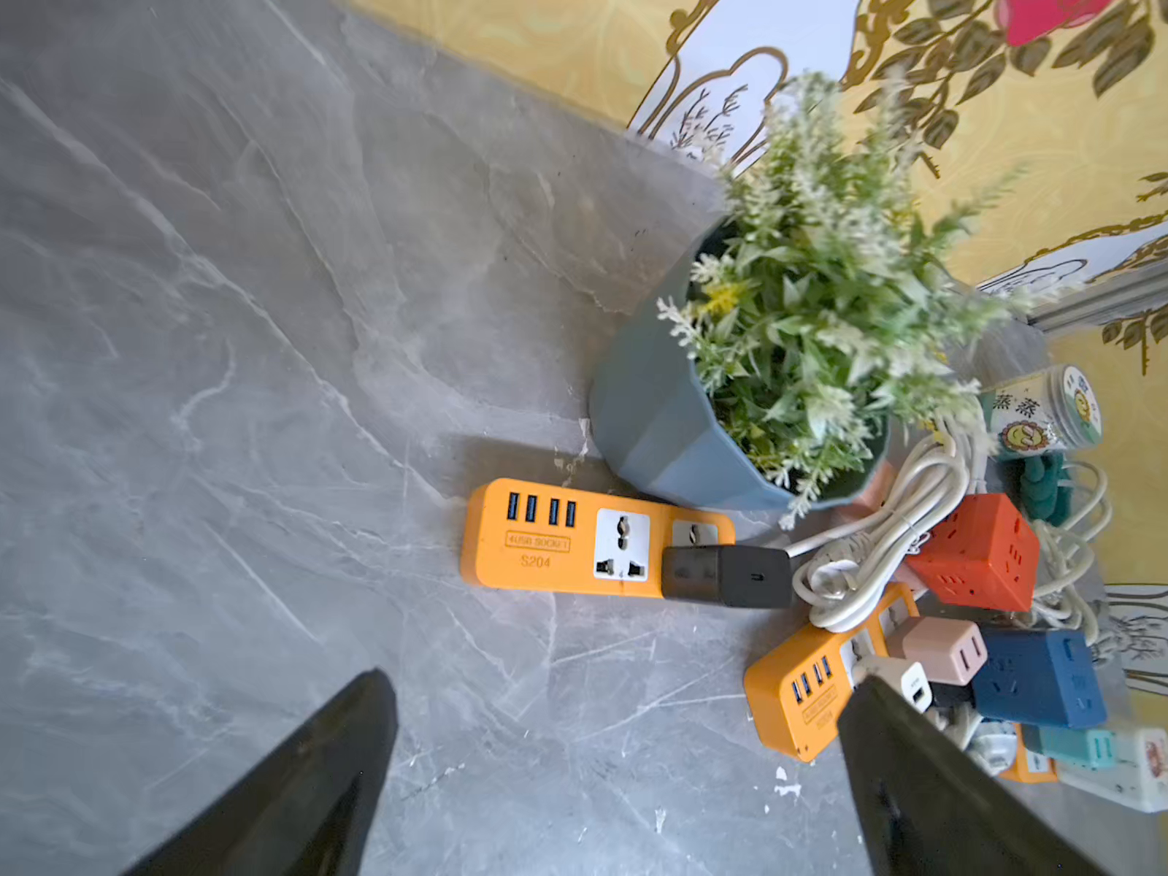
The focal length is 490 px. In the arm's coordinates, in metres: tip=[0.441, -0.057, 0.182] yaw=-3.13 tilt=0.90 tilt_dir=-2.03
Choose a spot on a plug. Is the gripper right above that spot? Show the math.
Plug: at (741, 576)
Where the gripper would land: (439, 634)
Error right in the picture ≈ 0.125 m
Error up in the picture ≈ 0.025 m
Picture right, in the arm's axes = (cos(yaw), sin(yaw)) = (cos(-3.13), sin(-3.13)) = (-1.000, -0.012)
Picture up, in the arm's axes = (-sin(yaw), cos(yaw)) = (0.012, -1.000)
Move = error right · picture right + error up · picture up = 0.125 · (-1.000, -0.012) + 0.025 · (0.012, -1.000) = (-0.125, -0.027) m
New position = tip + move = (0.441, -0.057) + (-0.125, -0.027) = (0.316, -0.084) m
Distance to move = √((-0.125)² + (-0.027)²) = 0.128 m
Lined up (within 0.02 m)? 0.128 ≥ 0.02, so no
